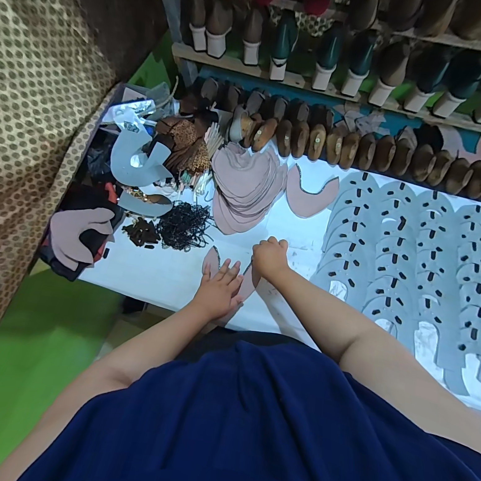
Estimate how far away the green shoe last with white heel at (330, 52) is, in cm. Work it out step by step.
Edges: (337, 22), (317, 90)
Real span ≈ 20.3 cm
Span in pixels = √((337 − 317)² + (90 − 22)²) = 71 px
Focal length ≈ 230 px
Depth = focal length × real span / span in pixels = 230 × 20.3 / 71 = 65.8 cm
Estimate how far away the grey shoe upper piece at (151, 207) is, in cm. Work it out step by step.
Edges: (117, 202), (172, 207)
Real span ≈ 16.6 cm
Span in pixels = √((172 − 117)² + (207 − 202)²) = 55 px
Depth = focal length × real span / span in pixels = 230 × 16.6 / 55 = 69.4 cm
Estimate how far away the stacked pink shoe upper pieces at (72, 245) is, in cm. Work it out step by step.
Edges: (49, 231), (112, 231)
Real span ≈ 18.4 cm
Span in pixels = 112 − 49 = 63 px
Depth = focal length × real span / span in pixels = 230 × 18.4 / 63 = 67.2 cm
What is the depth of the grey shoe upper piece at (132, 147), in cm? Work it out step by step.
Edges: (111, 153), (170, 153)
Real span ≈ 18.6 cm
Span in pixels = 170 − 111 = 59 px
Depth = focal length × real span / span in pixels = 230 × 18.6 / 59 = 72.5 cm
